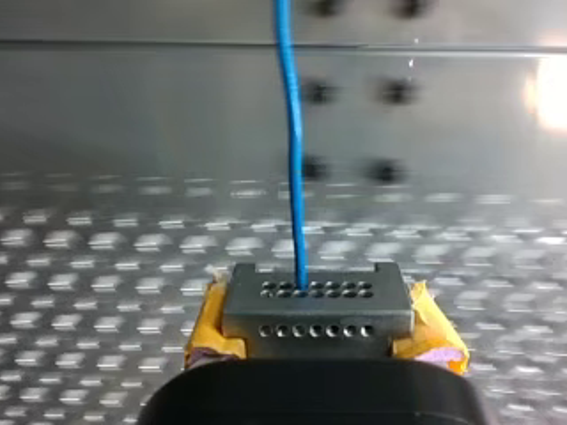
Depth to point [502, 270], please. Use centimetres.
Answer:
21.6 centimetres
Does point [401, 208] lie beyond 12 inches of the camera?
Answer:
no
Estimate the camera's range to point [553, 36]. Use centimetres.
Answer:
18.9 centimetres
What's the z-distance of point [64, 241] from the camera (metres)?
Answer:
0.236 metres
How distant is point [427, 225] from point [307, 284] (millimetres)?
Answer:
109 millimetres
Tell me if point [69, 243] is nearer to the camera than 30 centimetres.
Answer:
yes
